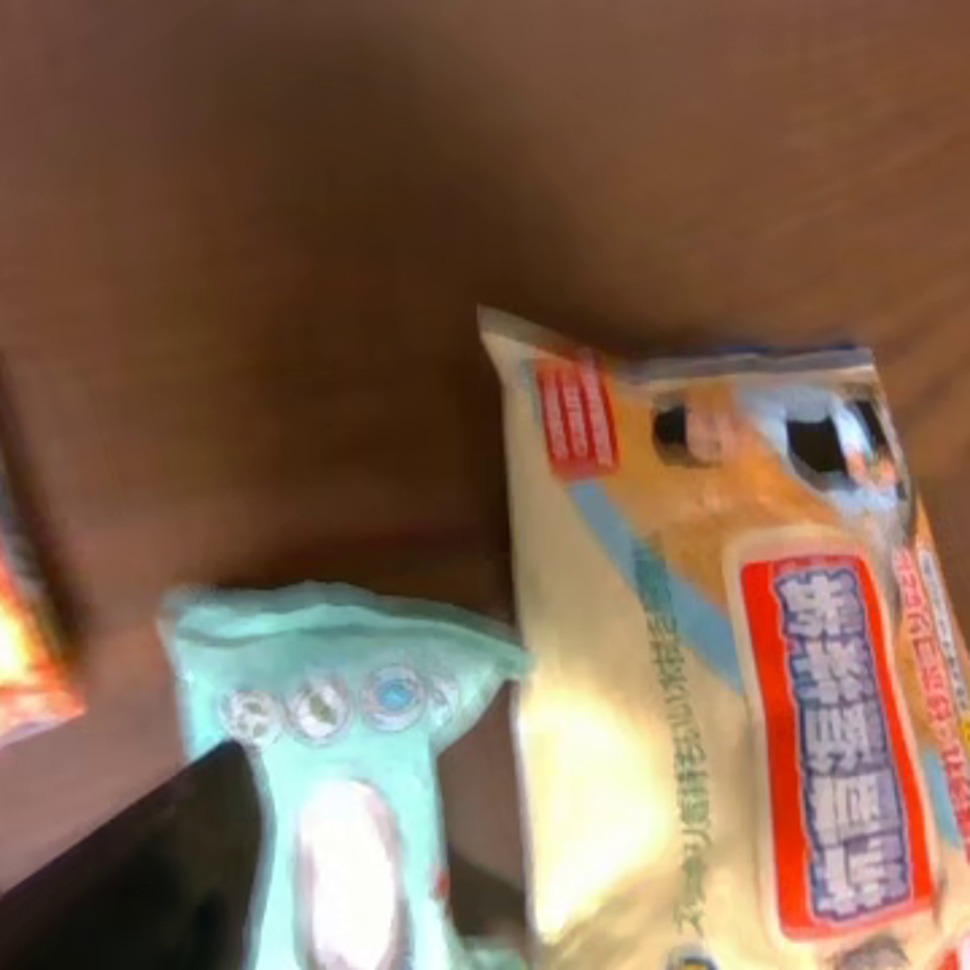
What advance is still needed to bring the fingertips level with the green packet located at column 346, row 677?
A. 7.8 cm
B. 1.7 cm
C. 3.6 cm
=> A. 7.8 cm
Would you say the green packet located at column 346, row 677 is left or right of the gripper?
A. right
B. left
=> B. left
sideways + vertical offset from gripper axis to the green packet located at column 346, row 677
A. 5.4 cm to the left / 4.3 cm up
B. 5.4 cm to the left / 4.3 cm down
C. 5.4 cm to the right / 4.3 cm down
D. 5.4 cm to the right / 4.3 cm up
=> B. 5.4 cm to the left / 4.3 cm down
